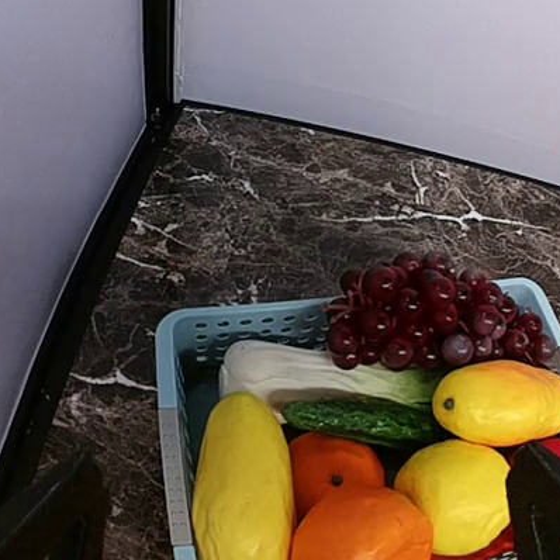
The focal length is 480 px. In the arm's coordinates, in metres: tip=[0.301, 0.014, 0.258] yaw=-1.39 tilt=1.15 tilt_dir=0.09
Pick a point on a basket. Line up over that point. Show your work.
Basket: at (194, 338)
Spot straight below the gripper: (250, 533)
Offset right in the picture ≈ -0.037 m
Offset up in the picture ≈ 0.131 m
Picture right, in the arm's axes = (cos(yaw), sin(yaw)) = (cos(-1.39), sin(-1.39)) = (0.180, -0.984)
Picture up, in the arm's axes = (-sin(yaw), cos(yaw)) = (0.984, 0.180)
Move = offset right · picture right + offset up · picture up = -0.037 · (0.180, -0.984) + 0.131 · (0.984, 0.180) = (0.122, 0.060) m
Target = tip + move = (0.301, 0.014) + (0.122, 0.060) = (0.423, 0.074) m
Length of the move = √(0.122² + 0.060²) = 0.136 m
Lined up to begin with (within 0.02 m)? 0.136 ≥ 0.02, so no
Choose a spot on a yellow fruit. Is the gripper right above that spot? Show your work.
Yellow fruit: at (242, 488)
Spot straight below the gripper: (250, 533)
Offset right in the picture ≈ -0.004 m
Offset up in the picture ≈ 0.023 m
Picture right, in the arm's axes = (cos(yaw), sin(yaw)) = (cos(-1.39), sin(-1.39)) = (0.180, -0.984)
Picture up, in the arm's axes = (-sin(yaw), cos(yaw)) = (0.984, 0.180)
Move = offset right · picture right + offset up · picture up = -0.004 · (0.180, -0.984) + 0.023 · (0.984, 0.180) = (0.022, 0.008) m
Target = tip + move = (0.301, 0.014) + (0.022, 0.008) = (0.323, 0.022) m
Length of the move = √(0.022² + 0.008²) = 0.023 m
Lined up (within 0.02 m)? 0.023 ≥ 0.02, so no
